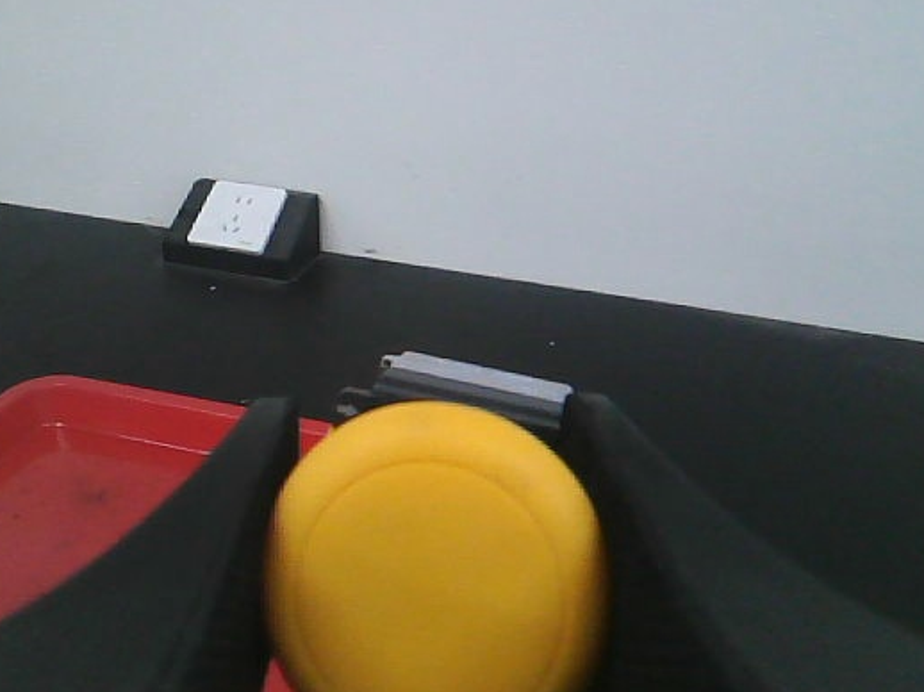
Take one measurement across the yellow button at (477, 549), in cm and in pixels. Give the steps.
True span ≈ 3.7 cm
Edge pixels: (270, 549), (602, 549)
Apparent span = 602 - 270 = 332 px
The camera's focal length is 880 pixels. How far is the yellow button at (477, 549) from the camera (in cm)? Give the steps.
Distance = focal length · true span / apparent span = 880 · 3.7 / 332 = 9.8 cm
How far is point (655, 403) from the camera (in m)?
0.730
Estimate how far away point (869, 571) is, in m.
0.560
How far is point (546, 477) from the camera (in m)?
0.100
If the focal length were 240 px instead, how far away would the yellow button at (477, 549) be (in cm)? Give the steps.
Distance = focal length · true span / apparent span = 240 · 3.7 / 332 = 2.7 cm
